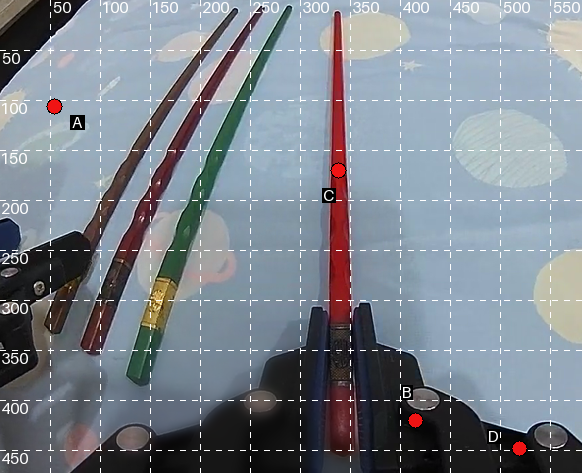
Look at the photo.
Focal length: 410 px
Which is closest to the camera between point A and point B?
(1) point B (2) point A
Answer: (1)
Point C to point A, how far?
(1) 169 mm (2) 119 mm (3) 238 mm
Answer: (3)
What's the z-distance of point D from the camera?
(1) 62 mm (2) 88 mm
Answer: (1)
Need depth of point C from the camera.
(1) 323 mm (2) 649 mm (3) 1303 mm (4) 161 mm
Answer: (4)
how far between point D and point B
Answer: 22 mm
